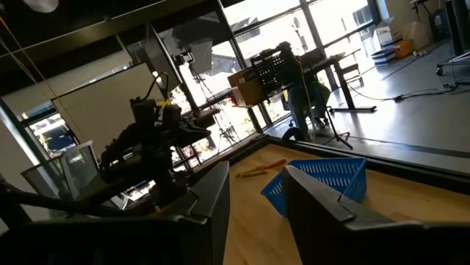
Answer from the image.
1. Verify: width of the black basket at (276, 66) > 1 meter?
No.
